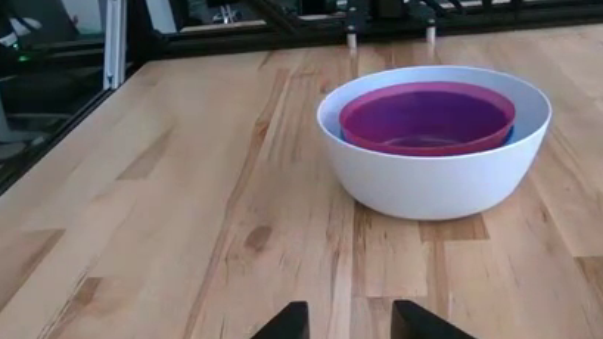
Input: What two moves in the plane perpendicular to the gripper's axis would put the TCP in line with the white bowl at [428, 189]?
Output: right by 2.5in / down by 0.9in
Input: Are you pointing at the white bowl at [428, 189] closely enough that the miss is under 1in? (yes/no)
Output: no
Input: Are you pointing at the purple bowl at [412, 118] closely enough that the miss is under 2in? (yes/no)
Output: no
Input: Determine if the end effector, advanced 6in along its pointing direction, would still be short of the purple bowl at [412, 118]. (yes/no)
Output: yes
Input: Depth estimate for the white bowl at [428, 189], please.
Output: 11.7in
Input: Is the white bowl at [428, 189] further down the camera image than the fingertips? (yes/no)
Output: no
